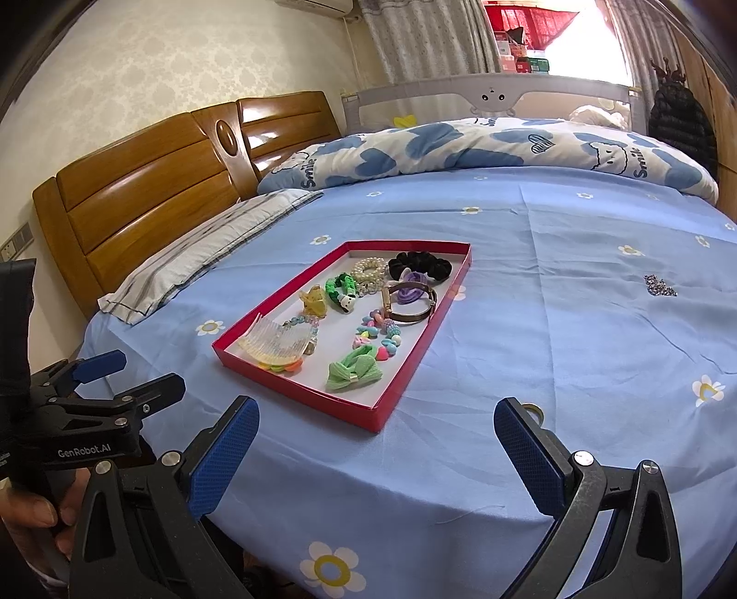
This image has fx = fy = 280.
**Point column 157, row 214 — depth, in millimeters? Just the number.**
774

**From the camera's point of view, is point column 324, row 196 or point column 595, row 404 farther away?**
point column 324, row 196

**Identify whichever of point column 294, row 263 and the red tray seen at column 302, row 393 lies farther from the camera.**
point column 294, row 263

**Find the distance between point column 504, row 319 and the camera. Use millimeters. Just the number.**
270

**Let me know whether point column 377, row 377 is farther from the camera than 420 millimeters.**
No.

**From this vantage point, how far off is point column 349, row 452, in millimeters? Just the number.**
182

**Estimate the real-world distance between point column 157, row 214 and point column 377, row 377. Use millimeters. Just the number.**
1064

